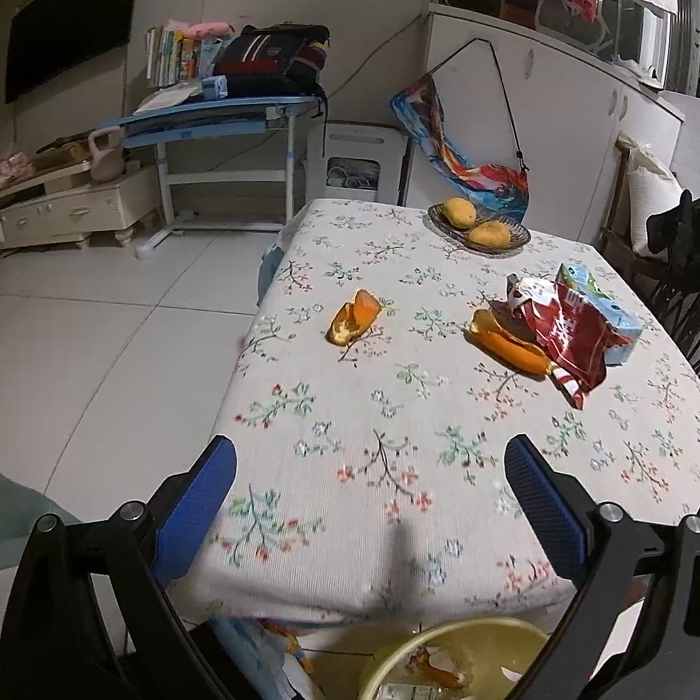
[request] After flipping this image so top swaps with bottom, is the crumpled red snack wrapper on the left or right? Answer in JSON.
[reply] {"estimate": "right"}
[request] Should a gripper that must stay clear of the small orange peel at pixel (353, 317) avoid moving left from the crumpled red snack wrapper, as seen by the camera? Answer in JSON.
[reply] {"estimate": "yes"}
[request] To drag the small orange peel at pixel (353, 317) away from the longer orange peel at pixel (509, 346), should I pull it rightward in the picture? Answer in JSON.
[reply] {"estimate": "no"}
